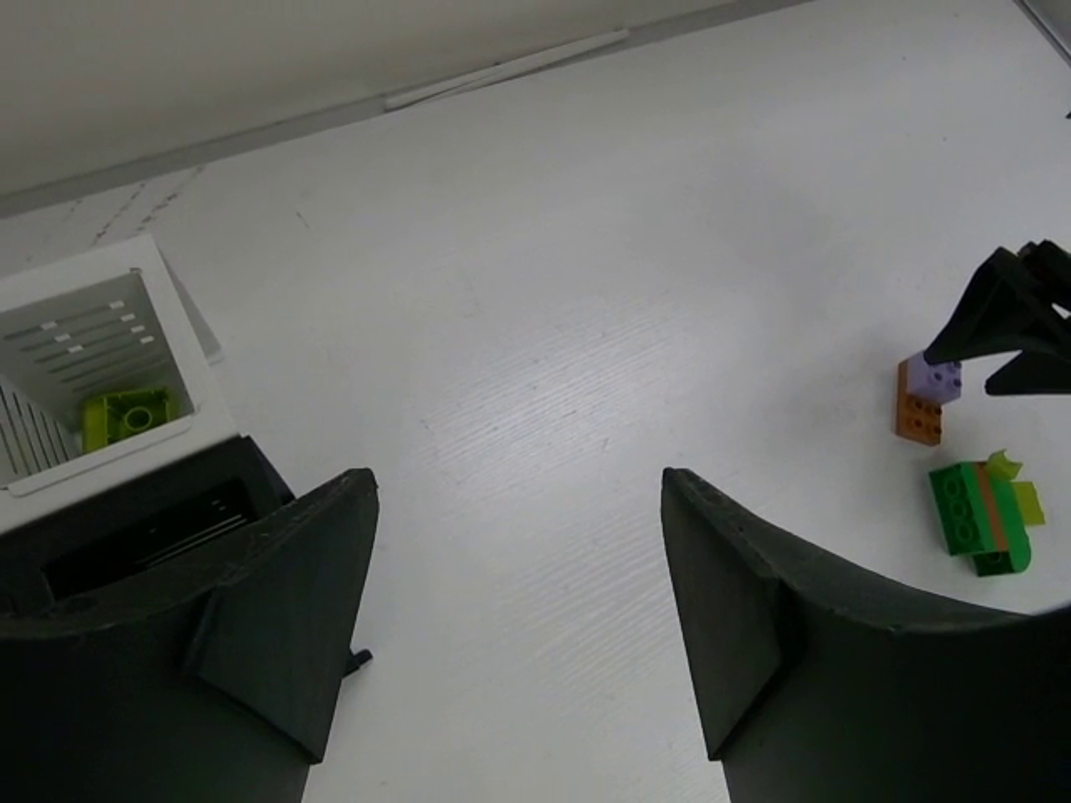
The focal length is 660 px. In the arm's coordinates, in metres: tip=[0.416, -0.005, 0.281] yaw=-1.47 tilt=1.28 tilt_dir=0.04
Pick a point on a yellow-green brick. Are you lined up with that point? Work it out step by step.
Yellow-green brick: pixel (126, 415)
Spot straight below the gripper: (449, 602)
Error right in the image ≈ -0.178 m
Error up in the image ≈ 0.087 m
Image right, in the arm's axes = (cos(yaw), sin(yaw)) = (cos(-1.47), sin(-1.47)) = (0.101, -0.995)
Image up, in the arm's axes = (-sin(yaw), cos(yaw)) = (0.995, 0.101)
Move = error right × image right + error up × image up = -0.178 × (0.101, -0.995) + 0.087 × (0.995, 0.101) = (0.069, 0.186) m
New position = tip + move = (0.416, -0.005) + (0.069, 0.186) = (0.485, 0.181) m
Distance to move = √(0.069² + 0.186²) = 0.198 m
Lined up (within 0.02 m)? 0.198 ≥ 0.02, so no
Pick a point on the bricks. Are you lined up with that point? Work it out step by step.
Bricks: pixel (979, 511)
Spot straight below the gripper: (449, 602)
Error right in the image ≈ 0.361 m
Error up in the image ≈ 0.061 m
Image right, in the arm's axes = (cos(yaw), sin(yaw)) = (cos(-1.47), sin(-1.47)) = (0.101, -0.995)
Image up, in the arm's axes = (-sin(yaw), cos(yaw)) = (0.995, 0.101)
Move = error right × image right + error up × image up = 0.361 × (0.101, -0.995) + 0.061 × (0.995, 0.101) = (0.097, -0.353) m
New position = tip + move = (0.416, -0.005) + (0.097, -0.353) = (0.513, -0.358) m
Distance to move = √(0.097² + (-0.353)²) = 0.366 m
Lined up (within 0.02 m)? 0.366 ≥ 0.02, so no
